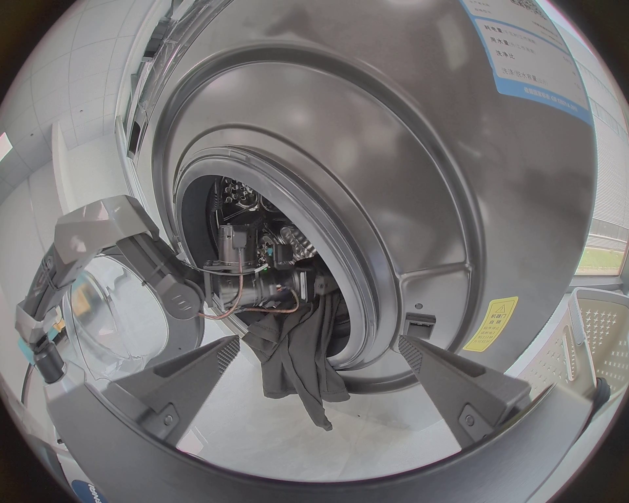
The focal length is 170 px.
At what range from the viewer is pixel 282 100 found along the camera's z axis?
6.9 centimetres

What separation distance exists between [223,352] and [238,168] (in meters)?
0.12

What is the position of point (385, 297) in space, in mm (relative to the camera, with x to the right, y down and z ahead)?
(47, 31, 107)

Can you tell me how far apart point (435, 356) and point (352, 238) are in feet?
0.25

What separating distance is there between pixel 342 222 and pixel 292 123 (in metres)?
0.06

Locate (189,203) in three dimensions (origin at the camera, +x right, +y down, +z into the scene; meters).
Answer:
(-0.168, -0.063, 0.192)

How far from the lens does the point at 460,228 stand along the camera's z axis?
0.06 metres

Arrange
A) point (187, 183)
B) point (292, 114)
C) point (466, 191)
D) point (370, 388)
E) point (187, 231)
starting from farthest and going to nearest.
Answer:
point (187, 231) > point (370, 388) > point (187, 183) > point (292, 114) > point (466, 191)

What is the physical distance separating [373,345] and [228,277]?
18.0cm

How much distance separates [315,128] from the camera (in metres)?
0.07

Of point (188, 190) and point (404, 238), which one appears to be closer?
point (404, 238)

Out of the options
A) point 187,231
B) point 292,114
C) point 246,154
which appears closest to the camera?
point 292,114

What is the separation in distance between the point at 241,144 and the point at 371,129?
0.281ft

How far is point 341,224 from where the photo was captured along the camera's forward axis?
3.78 inches

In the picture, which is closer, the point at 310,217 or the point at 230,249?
the point at 310,217

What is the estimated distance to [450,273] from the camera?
0.242 ft

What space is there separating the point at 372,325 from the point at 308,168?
120mm

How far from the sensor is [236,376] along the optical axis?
0.52m

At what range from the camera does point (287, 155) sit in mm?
88

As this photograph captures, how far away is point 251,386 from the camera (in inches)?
18.97

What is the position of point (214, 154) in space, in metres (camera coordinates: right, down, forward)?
(-0.080, -0.076, 0.111)

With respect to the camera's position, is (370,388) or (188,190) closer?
(188,190)

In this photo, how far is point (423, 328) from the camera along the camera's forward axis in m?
0.10
